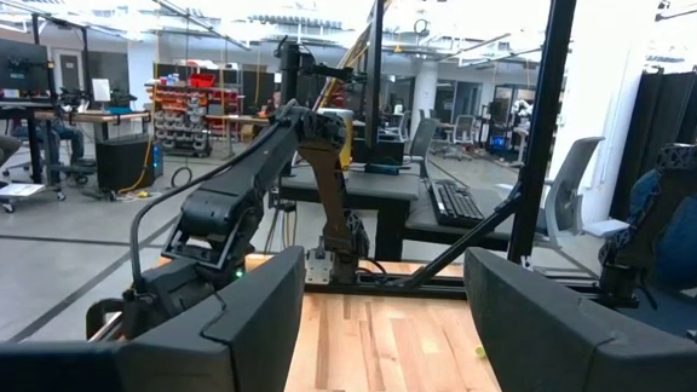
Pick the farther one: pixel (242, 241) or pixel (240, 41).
pixel (240, 41)
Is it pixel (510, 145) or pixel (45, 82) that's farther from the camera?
pixel (510, 145)
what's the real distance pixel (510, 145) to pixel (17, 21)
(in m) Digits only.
5.75
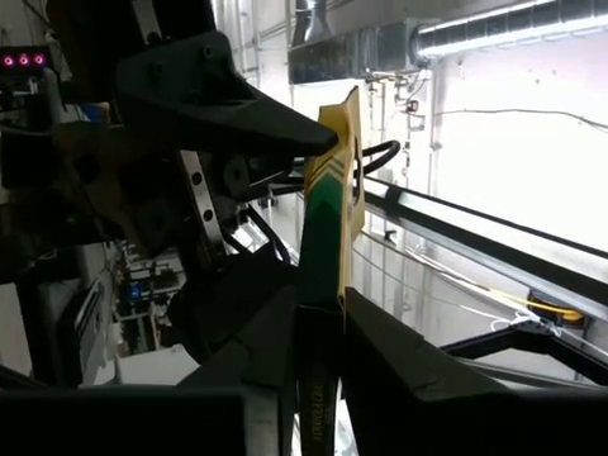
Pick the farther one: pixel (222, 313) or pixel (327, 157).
pixel (222, 313)
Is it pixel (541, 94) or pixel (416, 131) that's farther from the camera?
pixel (416, 131)
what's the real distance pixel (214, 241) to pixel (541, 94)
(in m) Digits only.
2.90
